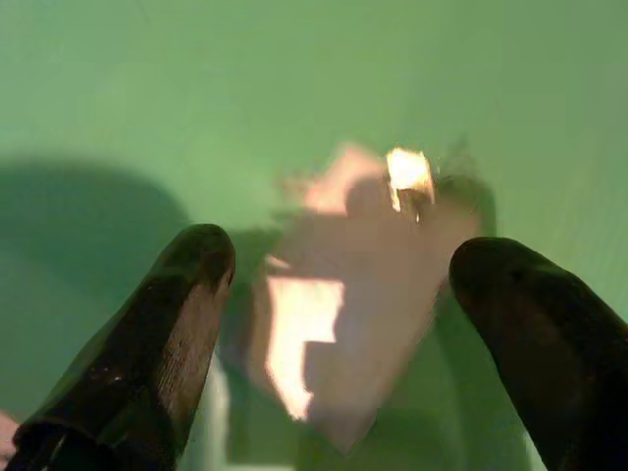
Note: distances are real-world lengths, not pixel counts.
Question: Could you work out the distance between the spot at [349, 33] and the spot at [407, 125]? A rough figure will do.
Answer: 0.04 m.

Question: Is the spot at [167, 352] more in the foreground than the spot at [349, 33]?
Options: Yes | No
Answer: Yes

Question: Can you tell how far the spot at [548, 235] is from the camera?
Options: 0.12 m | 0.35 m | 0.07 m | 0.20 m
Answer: 0.12 m

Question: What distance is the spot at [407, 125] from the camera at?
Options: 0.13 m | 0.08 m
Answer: 0.13 m

